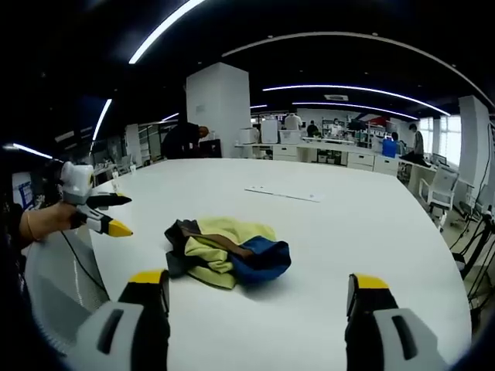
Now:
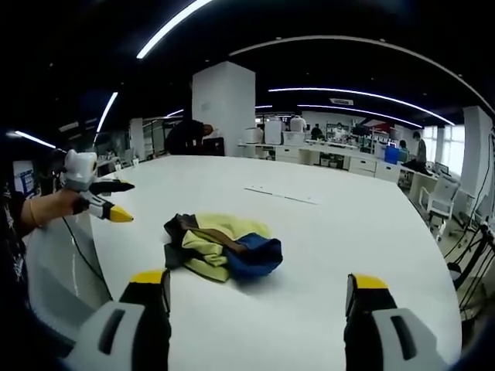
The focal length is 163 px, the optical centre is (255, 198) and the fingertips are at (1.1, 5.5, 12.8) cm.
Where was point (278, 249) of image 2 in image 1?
[286, 251]
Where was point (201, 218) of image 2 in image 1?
[203, 223]
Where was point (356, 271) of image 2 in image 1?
[358, 271]
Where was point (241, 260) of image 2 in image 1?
[247, 265]
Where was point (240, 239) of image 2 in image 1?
[245, 243]
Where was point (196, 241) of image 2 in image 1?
[199, 248]
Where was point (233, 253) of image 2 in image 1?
[238, 259]
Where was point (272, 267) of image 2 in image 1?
[280, 271]
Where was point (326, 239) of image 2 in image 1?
[331, 237]
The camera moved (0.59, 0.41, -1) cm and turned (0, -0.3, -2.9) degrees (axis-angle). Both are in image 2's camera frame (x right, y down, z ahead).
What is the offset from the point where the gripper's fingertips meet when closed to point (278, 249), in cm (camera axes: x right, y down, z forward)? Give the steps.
In image 1: (286, 251)
Lens distortion: small
With the camera's turn undone = (286, 251) rotated by (0, 0.3, 2.9) degrees = (284, 253)
Shift in x = 284 - 278 = 6 px, too small to triangulate
Depth by eye ≈ 25.1 cm
Right of the camera ≈ 3.7 cm
Down from the camera ≈ 8.1 cm
Offset = (right, down, depth) - fingertips = (3.7, 8.1, 25.1) - (1.1, 5.5, 12.8) = (2.6, 2.6, 12.3) cm
If I closed now, would that point be between the fingertips? no
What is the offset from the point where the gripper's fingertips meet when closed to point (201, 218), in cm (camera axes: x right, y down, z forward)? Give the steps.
In image 1: (203, 223)
Lens distortion: small
With the camera's turn undone = (203, 223) rotated by (0, 0.3, 2.9) degrees = (203, 220)
Shift in x = 203 - 201 = 2 px, too small to triangulate
Depth by eye ≈ 33.2 cm
Right of the camera ≈ -11.6 cm
Down from the camera ≈ 4.2 cm
Offset = (right, down, depth) - fingertips = (-11.6, 4.2, 33.2) - (1.1, 5.5, 12.8) = (-12.7, -1.3, 20.4) cm
If I closed now, would that point be between the fingertips? no
